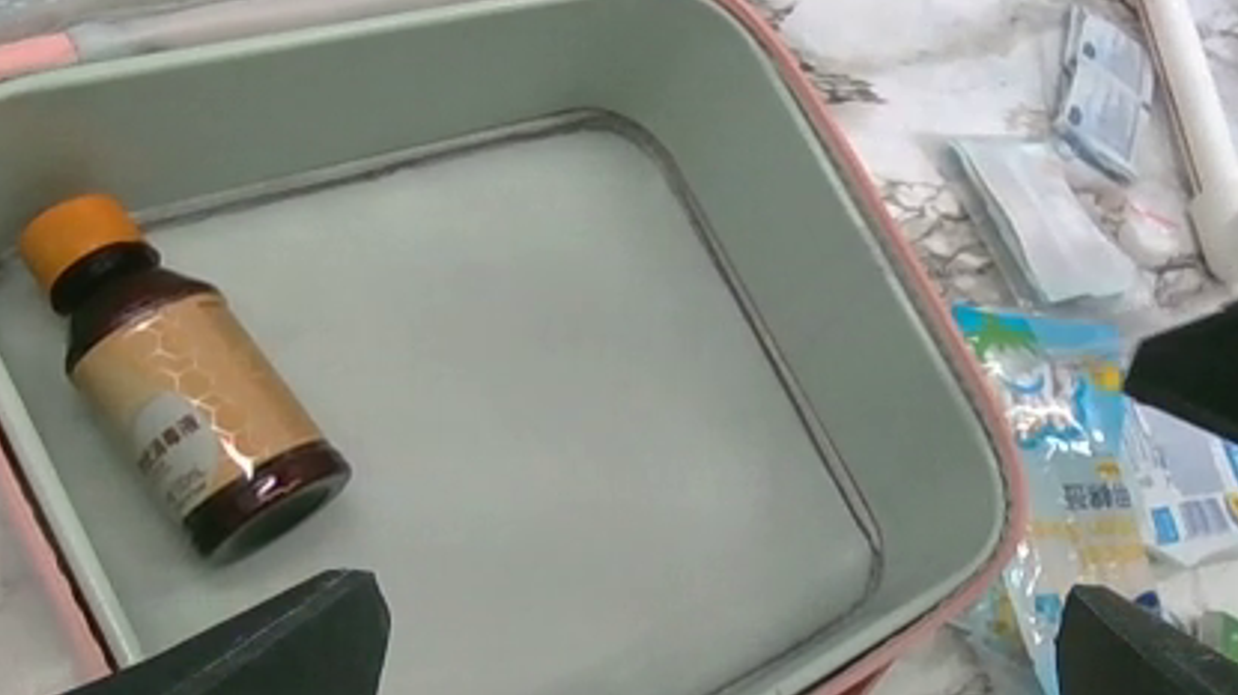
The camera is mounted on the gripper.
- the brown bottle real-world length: 4.0 inches
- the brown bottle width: 1.6 inches
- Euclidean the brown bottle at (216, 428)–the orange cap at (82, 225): 2.6 inches
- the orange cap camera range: 11.9 inches
